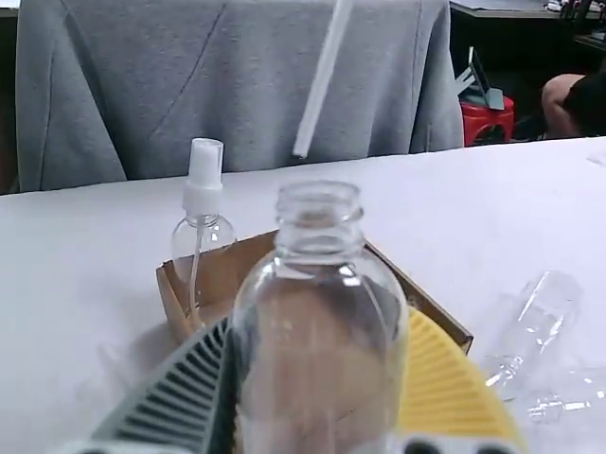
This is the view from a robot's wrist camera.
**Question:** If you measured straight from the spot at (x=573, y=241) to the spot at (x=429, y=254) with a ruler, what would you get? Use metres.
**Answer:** 0.154 m

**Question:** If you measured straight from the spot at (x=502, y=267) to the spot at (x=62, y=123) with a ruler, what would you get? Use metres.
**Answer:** 0.463 m

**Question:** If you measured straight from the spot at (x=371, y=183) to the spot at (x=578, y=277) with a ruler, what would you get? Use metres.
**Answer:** 0.212 m

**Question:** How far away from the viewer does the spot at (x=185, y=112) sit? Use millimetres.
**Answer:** 490 mm

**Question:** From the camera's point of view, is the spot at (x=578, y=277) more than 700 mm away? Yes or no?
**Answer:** no

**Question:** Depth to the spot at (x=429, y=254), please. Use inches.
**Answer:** 15.5 in

